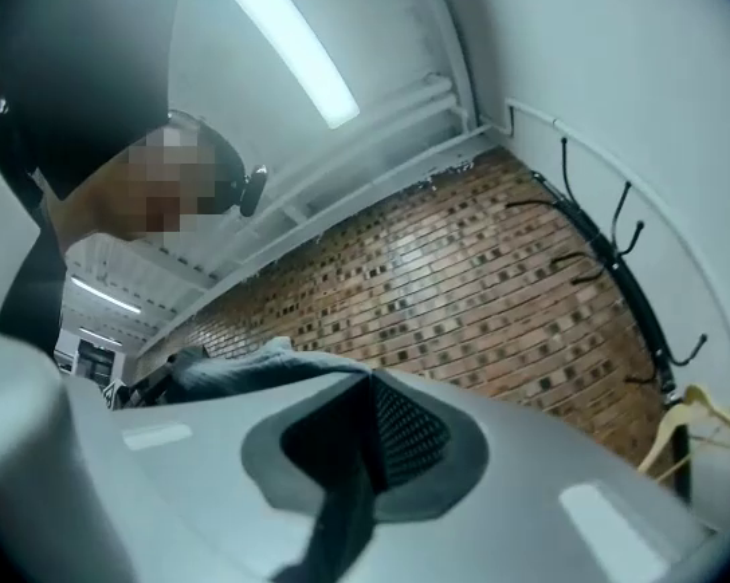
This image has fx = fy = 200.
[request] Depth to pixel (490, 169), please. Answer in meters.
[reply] 1.01 m.
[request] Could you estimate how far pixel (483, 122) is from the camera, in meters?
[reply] 1.02 m.
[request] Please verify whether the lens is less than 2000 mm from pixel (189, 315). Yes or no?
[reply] No.
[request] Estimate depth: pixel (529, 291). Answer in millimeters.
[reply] 719 mm.
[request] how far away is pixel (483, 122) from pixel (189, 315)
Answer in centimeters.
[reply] 389 cm.
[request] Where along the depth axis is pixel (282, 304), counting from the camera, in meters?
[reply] 1.42 m.
